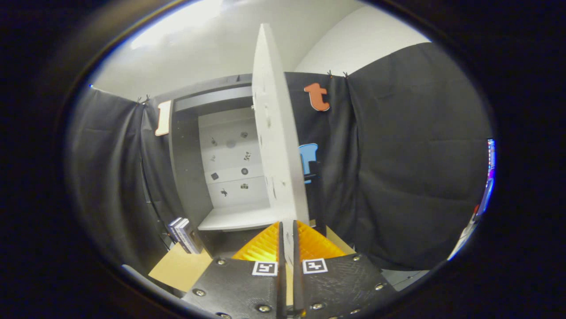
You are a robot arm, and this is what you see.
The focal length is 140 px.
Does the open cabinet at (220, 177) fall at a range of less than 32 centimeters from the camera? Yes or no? No
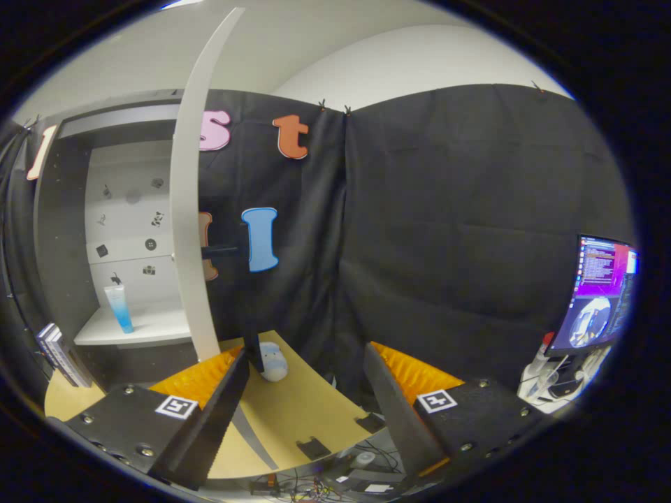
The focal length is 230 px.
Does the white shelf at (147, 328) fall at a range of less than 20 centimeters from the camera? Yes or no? No
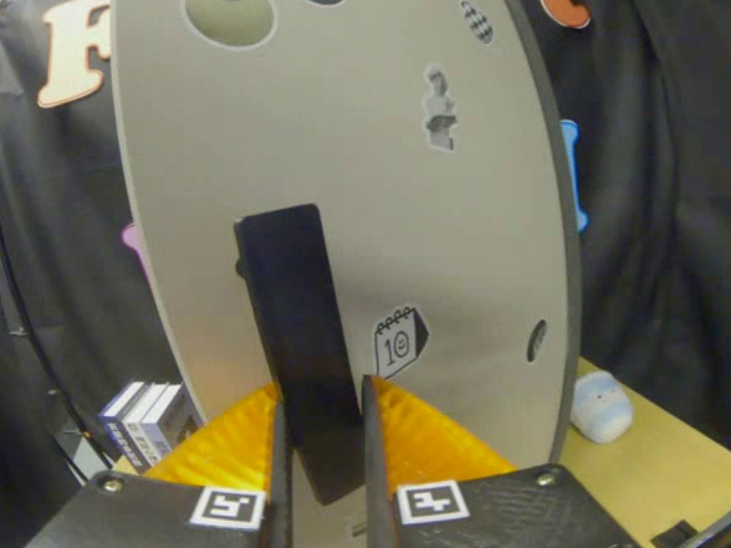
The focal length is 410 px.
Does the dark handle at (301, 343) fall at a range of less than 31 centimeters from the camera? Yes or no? Yes
